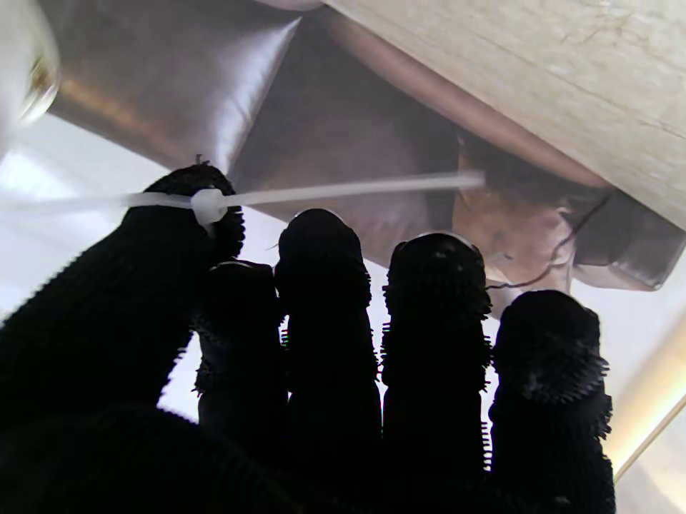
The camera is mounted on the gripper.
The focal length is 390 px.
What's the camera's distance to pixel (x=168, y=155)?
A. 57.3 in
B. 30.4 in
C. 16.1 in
C.
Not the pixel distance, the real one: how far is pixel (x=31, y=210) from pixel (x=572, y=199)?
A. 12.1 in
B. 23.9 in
B.
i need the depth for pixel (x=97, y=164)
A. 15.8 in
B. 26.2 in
A.
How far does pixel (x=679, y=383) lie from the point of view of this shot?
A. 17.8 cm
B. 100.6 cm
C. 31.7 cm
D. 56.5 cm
D.
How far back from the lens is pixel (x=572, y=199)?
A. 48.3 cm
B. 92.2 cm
A.
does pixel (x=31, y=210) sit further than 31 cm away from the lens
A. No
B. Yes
B.
